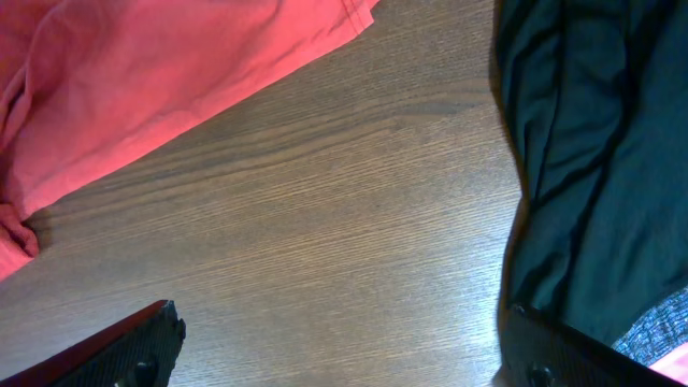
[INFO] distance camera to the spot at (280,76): 27.6 cm
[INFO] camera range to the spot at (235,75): 27.7 cm
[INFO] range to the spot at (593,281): 25.0 cm
